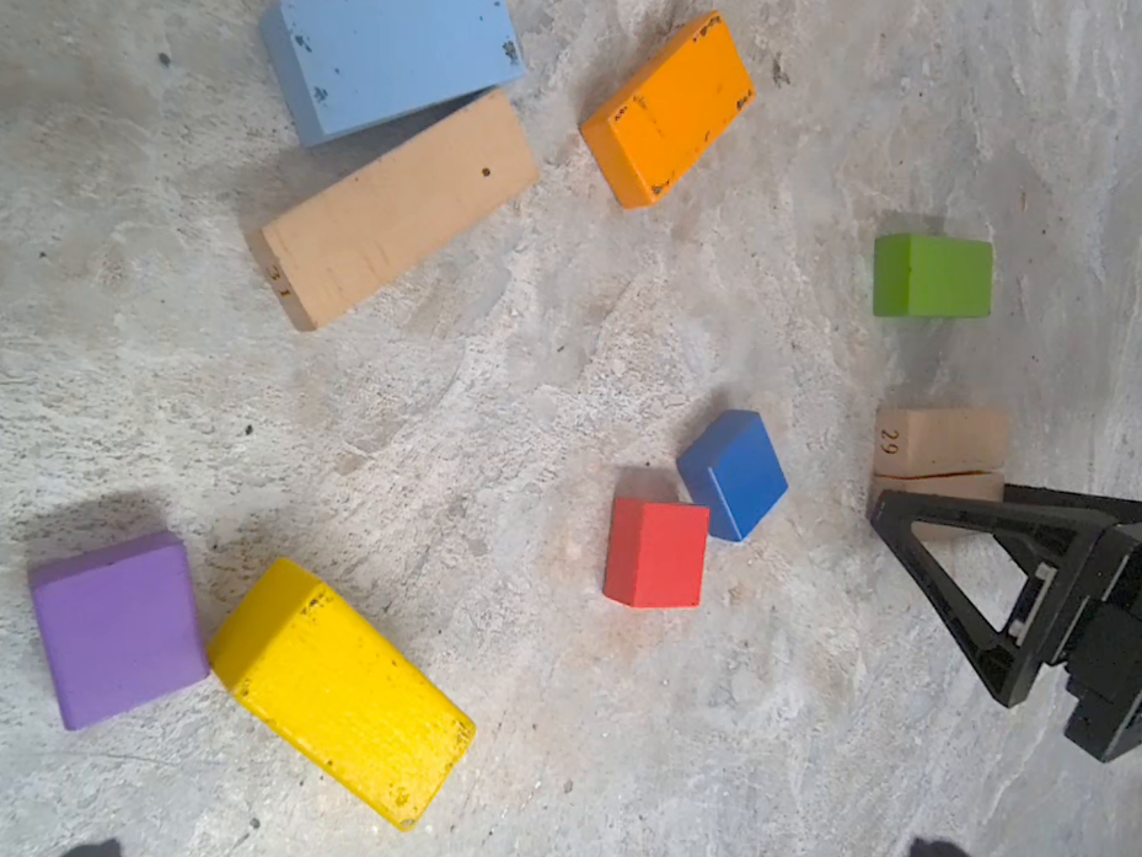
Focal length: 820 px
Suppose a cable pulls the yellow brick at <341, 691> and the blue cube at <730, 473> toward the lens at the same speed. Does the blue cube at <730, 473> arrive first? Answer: No.
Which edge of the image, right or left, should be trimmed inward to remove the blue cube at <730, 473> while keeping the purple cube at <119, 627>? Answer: Right.
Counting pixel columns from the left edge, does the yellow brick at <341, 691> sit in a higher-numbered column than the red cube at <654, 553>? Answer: No.
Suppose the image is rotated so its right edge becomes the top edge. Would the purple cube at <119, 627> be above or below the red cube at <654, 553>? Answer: Below.
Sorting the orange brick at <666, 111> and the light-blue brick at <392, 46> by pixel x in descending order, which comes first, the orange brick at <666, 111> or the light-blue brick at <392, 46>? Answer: The orange brick.
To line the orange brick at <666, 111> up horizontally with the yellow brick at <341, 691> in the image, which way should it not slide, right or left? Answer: Right.
